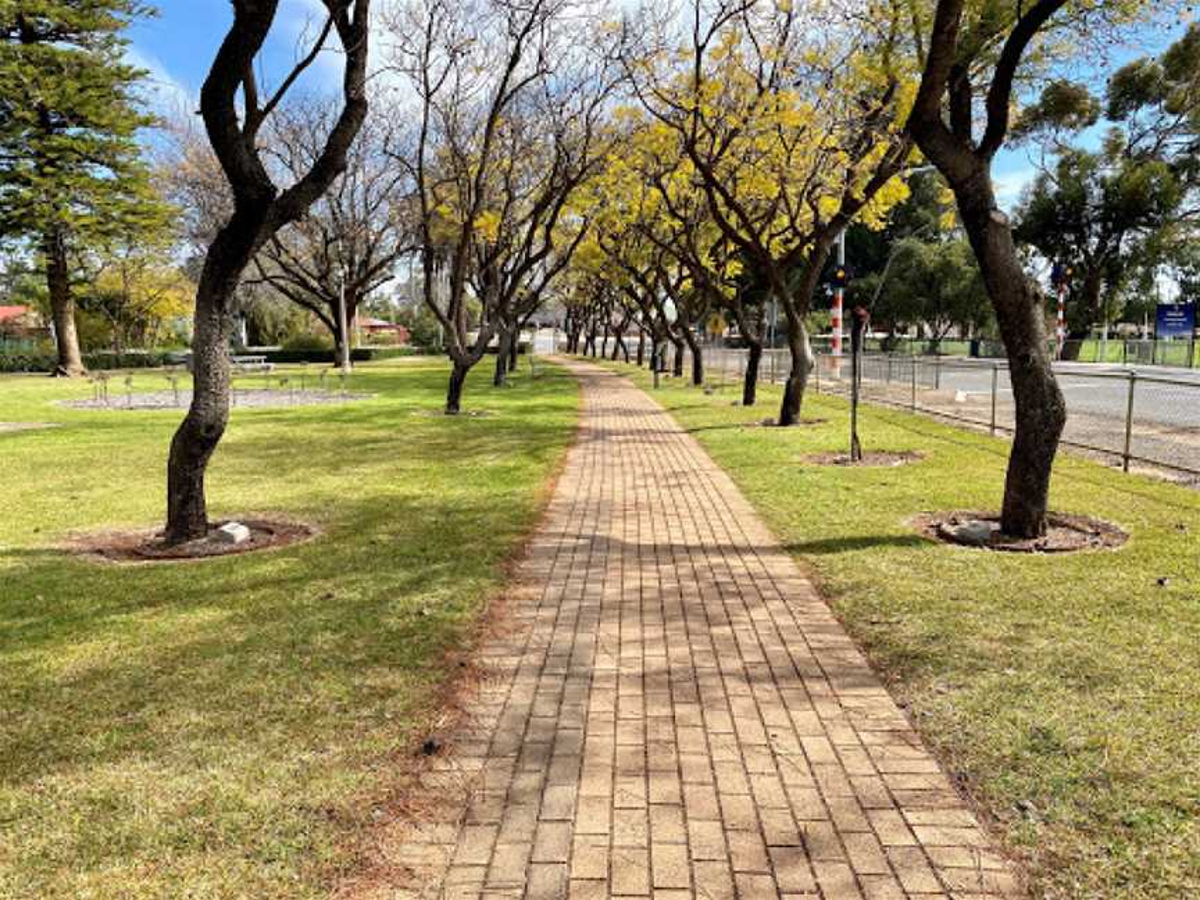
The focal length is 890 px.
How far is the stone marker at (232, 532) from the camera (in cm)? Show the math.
Edges: (218, 526), (251, 539)
Physical size across the line of sight: about 29.1 cm
Size in the image = sqrt((251 - 218)^2 + (539 - 526)^2) = 35 px
Depth = focal length * physical size / size in the image = 890 * 29.1 / 35 = 740.0 cm
